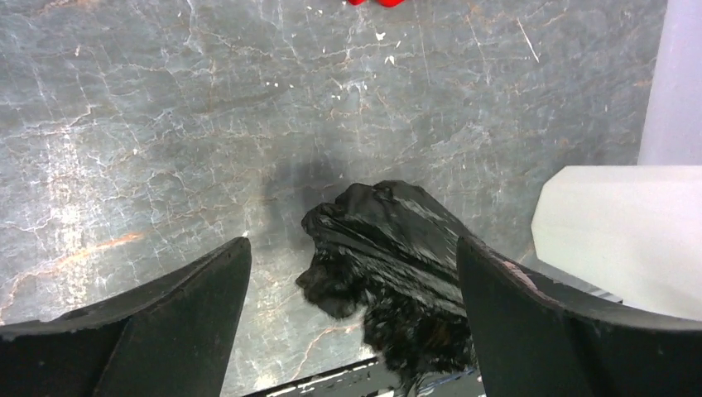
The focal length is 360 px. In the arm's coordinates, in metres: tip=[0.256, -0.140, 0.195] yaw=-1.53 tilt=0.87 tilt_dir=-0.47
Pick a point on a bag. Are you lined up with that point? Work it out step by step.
Bag: pixel (389, 248)
Where the gripper would land if lowered vertically: (245, 193)
Error right in the image ≈ 0.085 m
Error up in the image ≈ -0.037 m
Image right, in the arm's axes = (cos(yaw), sin(yaw)) = (cos(-1.53), sin(-1.53)) = (0.041, -0.999)
Image up, in the arm's axes = (-sin(yaw), cos(yaw)) = (0.999, 0.041)
Move = error right * image right + error up * image up = 0.085 * (0.041, -0.999) + (-0.037) * (0.999, 0.041) = (-0.033, -0.086) m
New position = tip + move = (0.256, -0.140) + (-0.033, -0.086) = (0.223, -0.226) m
Length of the move = sqrt((-0.033)^2 + (-0.086)^2) = 0.092 m
Lined up (within 0.02 m)? 0.092 >= 0.02, so no
